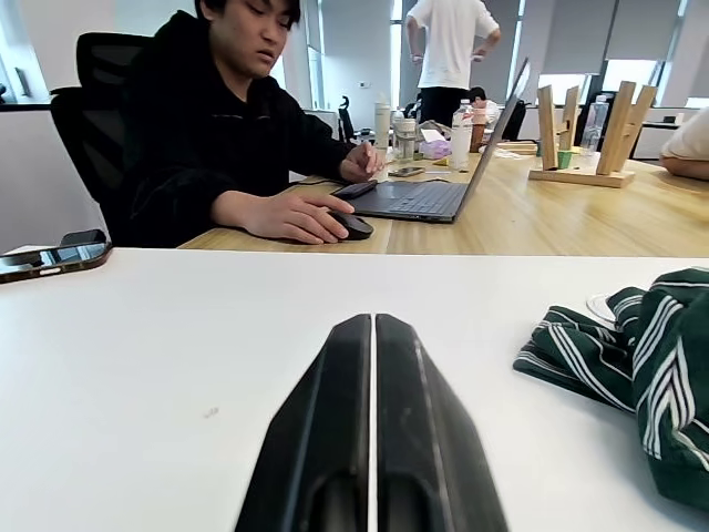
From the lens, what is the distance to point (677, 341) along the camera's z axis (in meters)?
0.163

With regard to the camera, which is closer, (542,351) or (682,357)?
(682,357)

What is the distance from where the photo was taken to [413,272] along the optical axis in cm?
34.9

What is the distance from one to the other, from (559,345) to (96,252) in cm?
48.2

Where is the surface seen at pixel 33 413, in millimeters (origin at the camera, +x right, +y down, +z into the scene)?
(-198, 76, 200)

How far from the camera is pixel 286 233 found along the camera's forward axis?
1.528ft

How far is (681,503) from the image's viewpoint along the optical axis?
0.143 metres

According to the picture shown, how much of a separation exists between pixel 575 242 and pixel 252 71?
2.295 ft

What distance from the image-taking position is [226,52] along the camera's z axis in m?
0.678

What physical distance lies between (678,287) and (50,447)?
35.9 cm

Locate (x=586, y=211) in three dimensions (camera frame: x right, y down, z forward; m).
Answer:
(0.361, -0.124, 0.538)

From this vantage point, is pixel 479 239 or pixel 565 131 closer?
pixel 479 239

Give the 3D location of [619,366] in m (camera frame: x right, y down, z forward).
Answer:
(0.158, 0.048, 0.205)

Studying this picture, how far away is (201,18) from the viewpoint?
2.162ft

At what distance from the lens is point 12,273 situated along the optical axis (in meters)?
0.357

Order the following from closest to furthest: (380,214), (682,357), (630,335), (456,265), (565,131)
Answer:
(682,357) < (630,335) < (456,265) < (380,214) < (565,131)

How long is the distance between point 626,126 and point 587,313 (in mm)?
645

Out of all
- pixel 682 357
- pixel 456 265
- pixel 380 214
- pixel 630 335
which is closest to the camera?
pixel 682 357

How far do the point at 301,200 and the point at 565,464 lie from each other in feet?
1.421

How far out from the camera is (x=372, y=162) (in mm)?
767

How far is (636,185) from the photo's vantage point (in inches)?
27.11

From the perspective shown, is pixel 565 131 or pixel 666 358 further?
pixel 565 131

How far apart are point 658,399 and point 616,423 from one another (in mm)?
28
